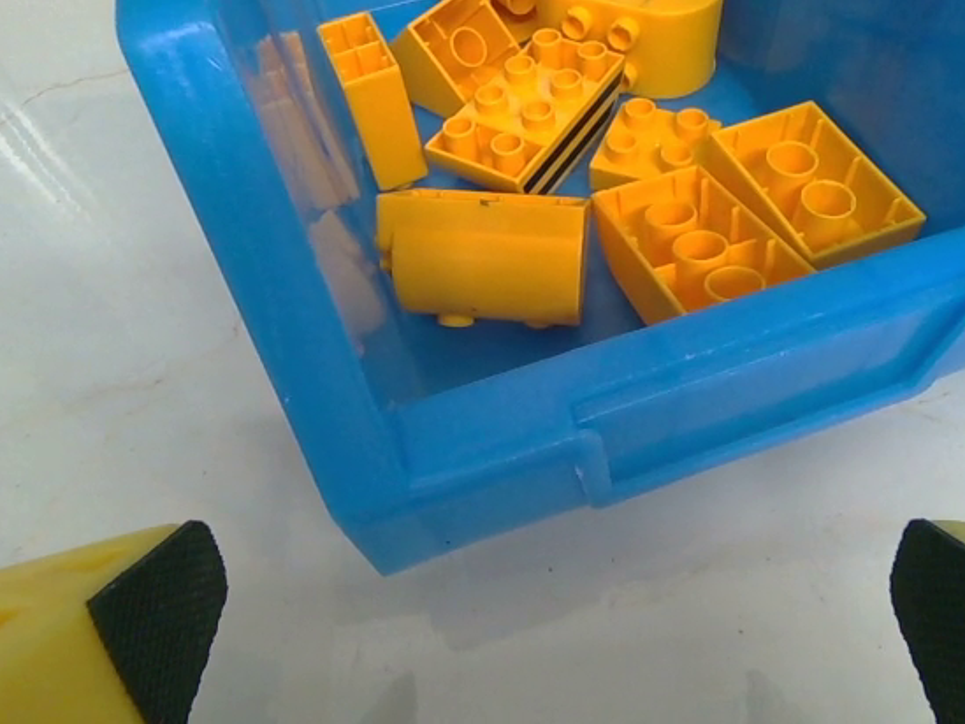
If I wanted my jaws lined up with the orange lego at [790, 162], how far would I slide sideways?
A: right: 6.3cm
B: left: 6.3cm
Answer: A: right: 6.3cm
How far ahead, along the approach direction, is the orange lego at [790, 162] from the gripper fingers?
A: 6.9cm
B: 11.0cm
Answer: B: 11.0cm
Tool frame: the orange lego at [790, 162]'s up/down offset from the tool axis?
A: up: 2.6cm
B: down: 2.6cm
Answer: A: up: 2.6cm
